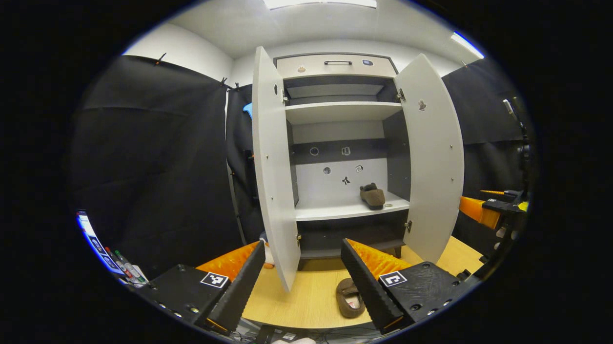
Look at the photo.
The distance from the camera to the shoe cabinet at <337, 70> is 46.6 centimeters.
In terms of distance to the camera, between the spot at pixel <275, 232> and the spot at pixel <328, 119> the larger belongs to the spot at pixel <328, 119>.
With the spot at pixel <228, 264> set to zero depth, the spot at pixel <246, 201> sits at 99.8 centimeters.
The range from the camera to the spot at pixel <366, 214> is 50.5 centimeters.
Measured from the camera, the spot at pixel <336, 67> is 46.4 centimeters away.
